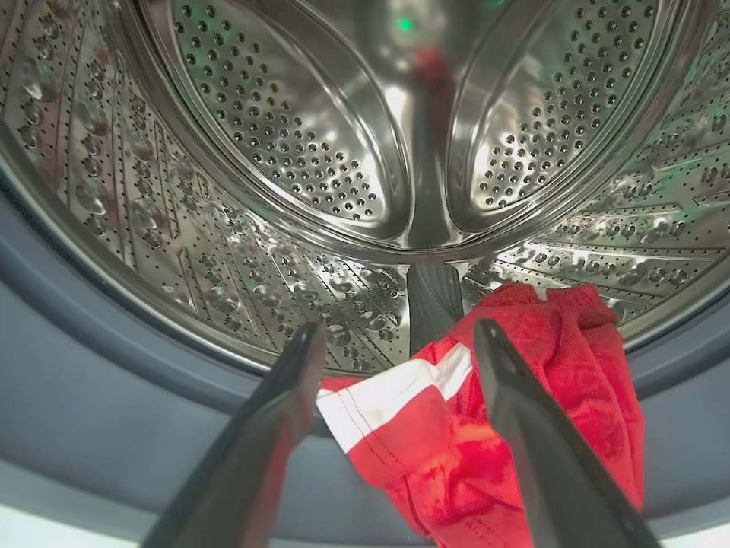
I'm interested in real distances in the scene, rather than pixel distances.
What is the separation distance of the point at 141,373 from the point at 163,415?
0.026m

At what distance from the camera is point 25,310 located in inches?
6.61

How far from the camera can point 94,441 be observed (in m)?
0.154

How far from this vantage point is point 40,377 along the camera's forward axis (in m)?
0.156

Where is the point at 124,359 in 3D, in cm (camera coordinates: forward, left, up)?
(19.0, 11.6, -4.2)

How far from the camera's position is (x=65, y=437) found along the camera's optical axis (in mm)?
149

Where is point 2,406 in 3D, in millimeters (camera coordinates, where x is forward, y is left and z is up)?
(140, 130, -48)

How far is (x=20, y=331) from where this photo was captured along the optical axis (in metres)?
0.161

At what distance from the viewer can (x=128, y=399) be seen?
6.96 inches

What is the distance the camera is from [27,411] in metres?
0.145

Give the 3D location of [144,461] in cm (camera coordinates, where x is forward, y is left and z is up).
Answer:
(15.9, 9.1, -7.8)

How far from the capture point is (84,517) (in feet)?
0.440

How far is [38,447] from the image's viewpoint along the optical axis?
14.0 centimetres
